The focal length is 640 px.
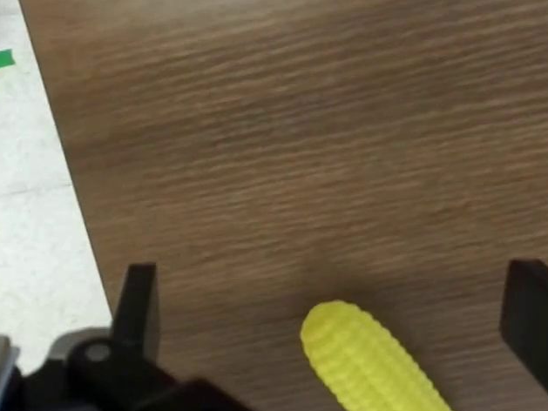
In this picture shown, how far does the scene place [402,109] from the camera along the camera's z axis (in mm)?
248

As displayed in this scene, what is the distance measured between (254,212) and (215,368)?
0.069 m

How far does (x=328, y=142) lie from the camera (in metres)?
0.251

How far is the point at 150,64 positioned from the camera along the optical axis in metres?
0.248

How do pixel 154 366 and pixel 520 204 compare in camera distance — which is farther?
pixel 520 204

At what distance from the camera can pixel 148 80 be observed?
0.817 feet

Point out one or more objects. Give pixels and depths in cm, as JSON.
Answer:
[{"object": "cob", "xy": [370, 367], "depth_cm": 23.7}]

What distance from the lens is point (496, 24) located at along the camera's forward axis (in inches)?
9.53

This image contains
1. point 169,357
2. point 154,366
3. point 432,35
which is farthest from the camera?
point 169,357

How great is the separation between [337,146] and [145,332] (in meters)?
0.143

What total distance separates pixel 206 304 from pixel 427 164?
10.4cm

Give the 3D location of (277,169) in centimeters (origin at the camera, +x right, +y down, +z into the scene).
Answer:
(0.1, -1.4, 25.3)

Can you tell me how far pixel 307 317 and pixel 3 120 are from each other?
0.855 meters

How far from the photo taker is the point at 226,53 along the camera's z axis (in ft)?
0.808

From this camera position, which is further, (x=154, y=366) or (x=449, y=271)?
(x=449, y=271)

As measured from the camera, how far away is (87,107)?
252 mm

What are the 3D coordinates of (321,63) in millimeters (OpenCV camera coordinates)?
(18, -54, 247)

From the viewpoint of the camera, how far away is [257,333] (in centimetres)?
26.3
